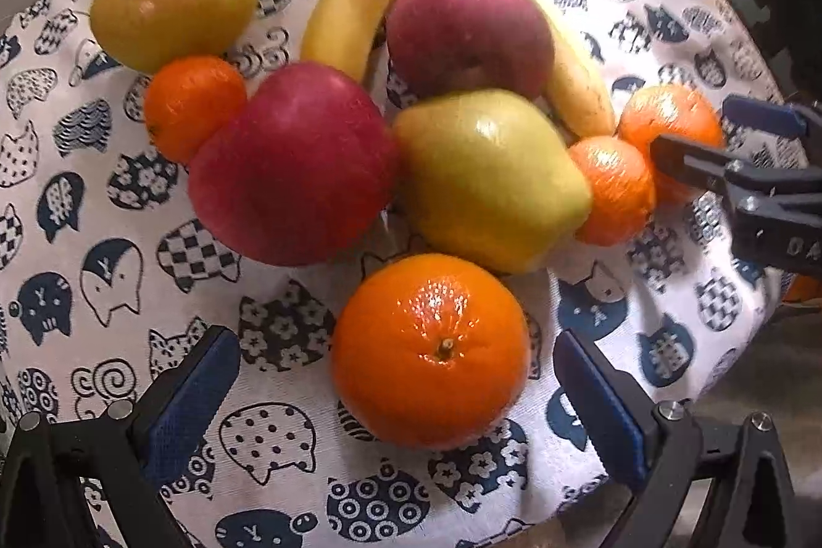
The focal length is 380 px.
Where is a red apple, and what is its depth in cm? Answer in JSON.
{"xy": [298, 174], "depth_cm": 10.4}
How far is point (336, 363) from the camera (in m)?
0.113
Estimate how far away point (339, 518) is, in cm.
12.0
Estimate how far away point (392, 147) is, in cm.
12.6
